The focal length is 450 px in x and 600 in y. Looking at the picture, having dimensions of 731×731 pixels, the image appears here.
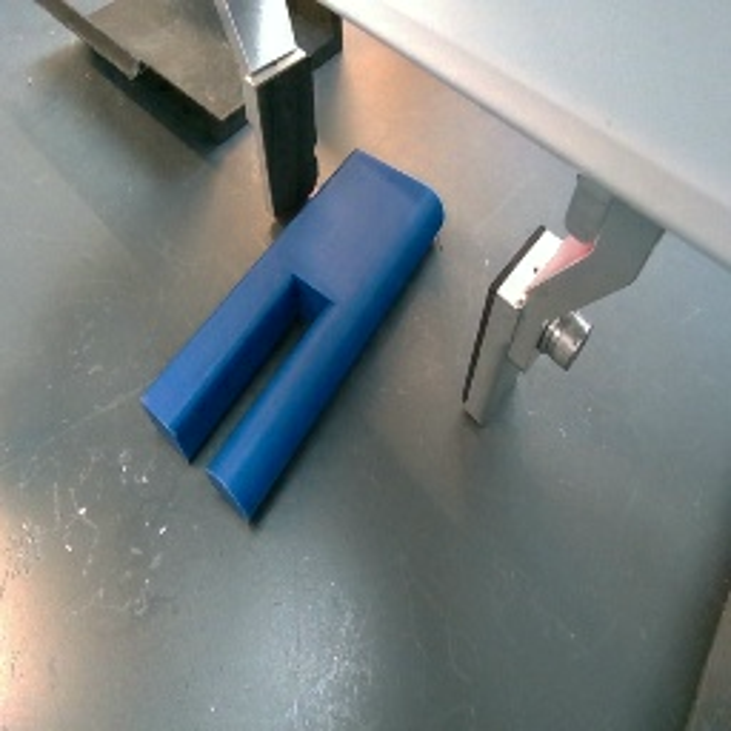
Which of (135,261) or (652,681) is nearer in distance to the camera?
(652,681)

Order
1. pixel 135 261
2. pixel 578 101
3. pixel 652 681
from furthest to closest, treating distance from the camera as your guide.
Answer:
pixel 135 261
pixel 652 681
pixel 578 101

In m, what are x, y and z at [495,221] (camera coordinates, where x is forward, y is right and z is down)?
(0.165, 0.052, -0.040)

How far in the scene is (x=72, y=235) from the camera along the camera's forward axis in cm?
17.2

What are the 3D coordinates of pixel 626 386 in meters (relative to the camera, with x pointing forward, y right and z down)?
(0.132, 0.081, 0.005)

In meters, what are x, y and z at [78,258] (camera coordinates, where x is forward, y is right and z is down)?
(0.166, -0.104, -0.030)

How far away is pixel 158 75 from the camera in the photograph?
162mm

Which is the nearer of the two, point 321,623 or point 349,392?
point 321,623

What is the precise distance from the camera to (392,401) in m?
0.133

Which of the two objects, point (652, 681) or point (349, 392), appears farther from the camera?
point (349, 392)

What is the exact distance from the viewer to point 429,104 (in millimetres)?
201

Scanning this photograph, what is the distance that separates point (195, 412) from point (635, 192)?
10.4 centimetres

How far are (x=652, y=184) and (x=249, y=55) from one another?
12.5cm

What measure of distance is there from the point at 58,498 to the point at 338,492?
78 mm

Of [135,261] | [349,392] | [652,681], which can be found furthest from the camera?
[135,261]

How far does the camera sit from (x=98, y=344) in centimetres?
14.7

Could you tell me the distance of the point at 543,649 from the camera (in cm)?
10.2

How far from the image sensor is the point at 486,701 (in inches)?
3.87

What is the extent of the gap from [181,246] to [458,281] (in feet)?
0.335

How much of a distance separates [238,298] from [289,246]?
0.070 feet

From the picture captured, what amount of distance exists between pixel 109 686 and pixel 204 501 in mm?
37

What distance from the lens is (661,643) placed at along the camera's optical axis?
4.01 inches

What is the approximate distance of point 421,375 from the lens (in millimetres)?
137
